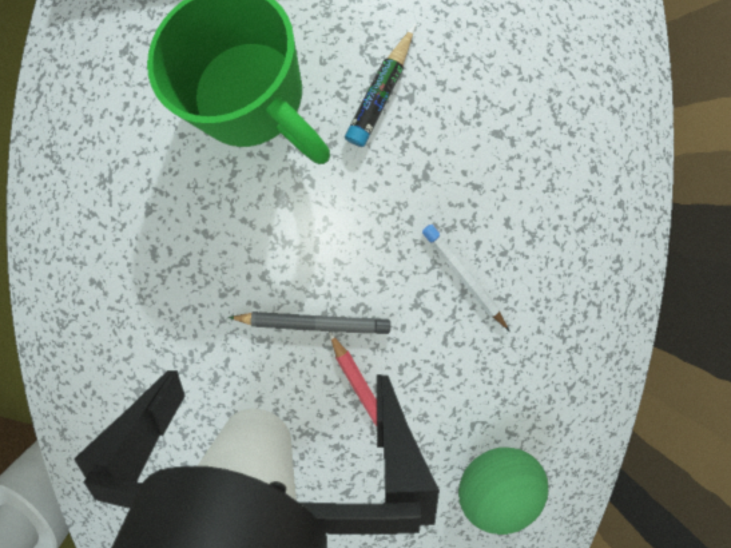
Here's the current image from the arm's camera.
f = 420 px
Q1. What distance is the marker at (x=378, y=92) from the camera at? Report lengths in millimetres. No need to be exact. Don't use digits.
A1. Two hundred thirty-three millimetres

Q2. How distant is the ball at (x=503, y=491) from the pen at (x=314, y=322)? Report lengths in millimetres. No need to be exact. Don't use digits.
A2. One hundred sixty-five millimetres

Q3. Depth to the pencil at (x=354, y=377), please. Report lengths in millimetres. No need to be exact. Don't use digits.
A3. Two hundred sixty-four millimetres

